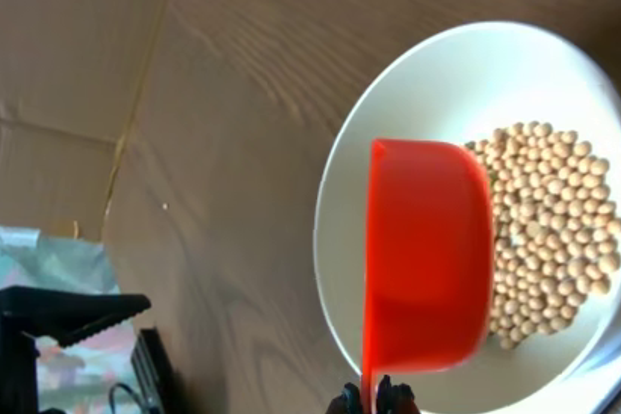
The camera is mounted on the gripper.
### If the bowl at 491,76 were slid straight up to the top edge of the photo, would it still be in the left half?
No.

### Which side of the scoop at 428,209 would you tap to send it away from the middle of the picture, left or right?
Left.

